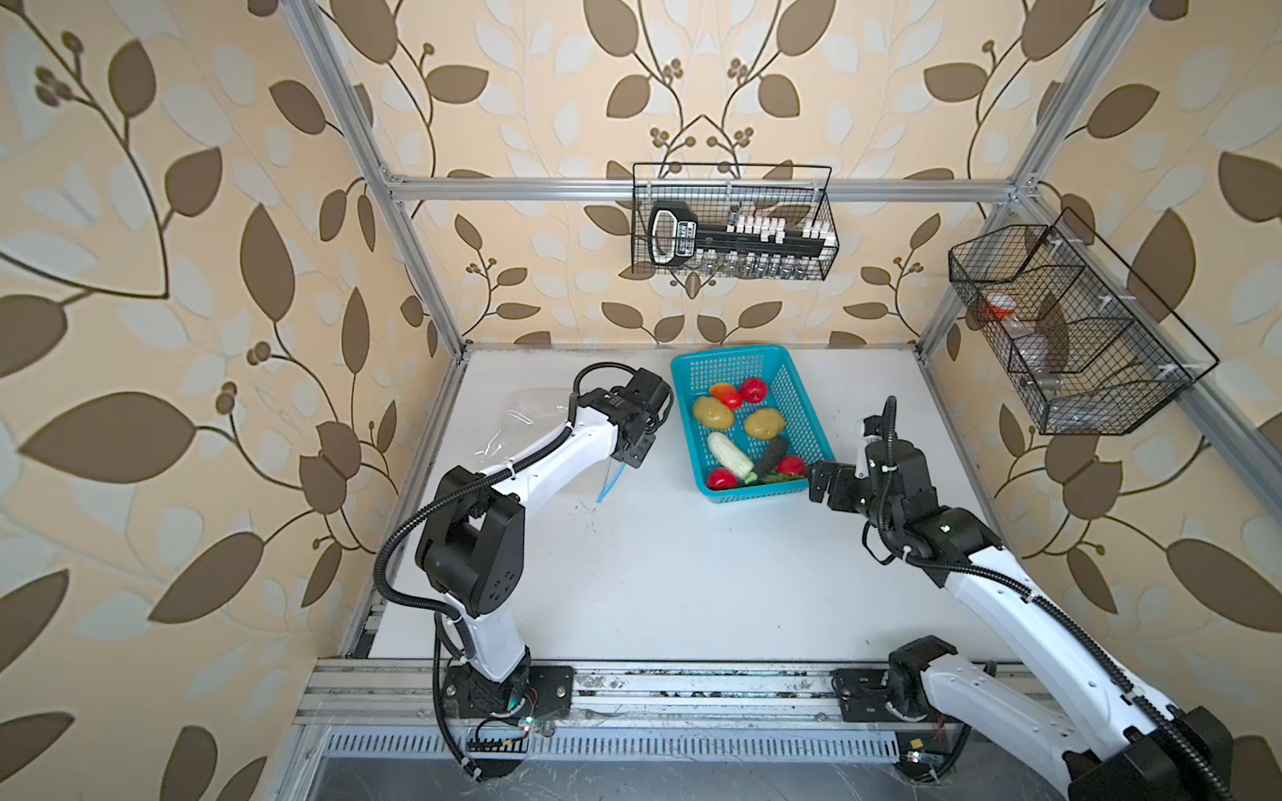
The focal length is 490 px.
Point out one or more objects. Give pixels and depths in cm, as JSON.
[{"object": "black handled tool", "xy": [676, 233], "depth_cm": 84.7}]
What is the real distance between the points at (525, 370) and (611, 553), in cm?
51.2
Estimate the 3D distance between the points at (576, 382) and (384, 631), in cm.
53.2
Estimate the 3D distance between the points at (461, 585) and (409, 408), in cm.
65.1
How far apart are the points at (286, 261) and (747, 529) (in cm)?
86.8
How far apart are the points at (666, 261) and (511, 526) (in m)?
0.577
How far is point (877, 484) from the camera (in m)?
0.603
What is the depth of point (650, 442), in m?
0.820
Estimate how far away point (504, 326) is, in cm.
121.5
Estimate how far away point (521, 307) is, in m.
1.174
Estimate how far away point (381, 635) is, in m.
0.826
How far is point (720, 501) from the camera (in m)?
0.937
